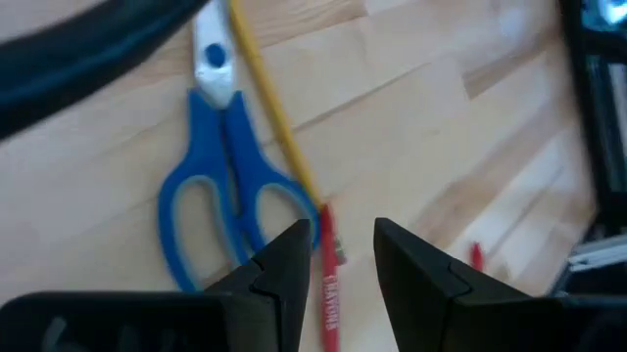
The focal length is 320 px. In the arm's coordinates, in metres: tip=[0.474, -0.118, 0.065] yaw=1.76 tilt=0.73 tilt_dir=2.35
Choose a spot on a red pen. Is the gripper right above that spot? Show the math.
Red pen: pixel (329, 277)
Going straight down, the gripper lands at: (262, 220)
Gap right in the picture ≈ 0.042 m
Gap up in the picture ≈ -0.036 m
Picture right, in the arm's axes = (cos(yaw), sin(yaw)) = (cos(1.76), sin(1.76)) = (-0.188, 0.982)
Picture up, in the arm's axes = (-sin(yaw), cos(yaw)) = (-0.982, -0.188)
Move = gap right · picture right + gap up · picture up = 0.042 · (-0.188, 0.982) + (-0.036) · (-0.982, -0.188) = (0.027, 0.048) m
Target = tip + move = (0.474, -0.118) + (0.027, 0.048) = (0.501, -0.070) m
Length of the move = √(0.027² + 0.048²) = 0.055 m
Lined up (within 0.02 m)? 0.055 ≥ 0.02, so no
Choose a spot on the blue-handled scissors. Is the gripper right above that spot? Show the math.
Blue-handled scissors: pixel (224, 186)
Going straight down, the gripper lands at: (262, 220)
Gap right in the picture ≈ -0.019 m
Gap up in the picture ≈ 0.017 m
Picture right, in the arm's axes = (cos(yaw), sin(yaw)) = (cos(1.76), sin(1.76)) = (-0.188, 0.982)
Picture up, in the arm's axes = (-sin(yaw), cos(yaw)) = (-0.982, -0.188)
Move = gap right · picture right + gap up · picture up = -0.019 · (-0.188, 0.982) + 0.017 · (-0.982, -0.188) = (-0.013, -0.022) m
Target = tip + move = (0.474, -0.118) + (-0.013, -0.022) = (0.461, -0.140) m
Length of the move = √((-0.013)² + (-0.022)²) = 0.026 m
Lined up (within 0.02 m)? 0.026 ≥ 0.02, so no
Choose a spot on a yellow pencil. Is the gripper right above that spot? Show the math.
Yellow pencil: pixel (272, 115)
Going straight down, the gripper lands at: (262, 220)
Gap right in the picture ≈ 0.006 m
Gap up in the picture ≈ 0.054 m
Picture right, in the arm's axes = (cos(yaw), sin(yaw)) = (cos(1.76), sin(1.76)) = (-0.188, 0.982)
Picture up, in the arm's axes = (-sin(yaw), cos(yaw)) = (-0.982, -0.188)
Move = gap right · picture right + gap up · picture up = 0.006 · (-0.188, 0.982) + 0.054 · (-0.982, -0.188) = (-0.054, -0.004) m
Target = tip + move = (0.474, -0.118) + (-0.054, -0.004) = (0.420, -0.122) m
Length of the move = √((-0.054)² + (-0.004)²) = 0.054 m
Lined up (within 0.02 m)? 0.054 ≥ 0.02, so no
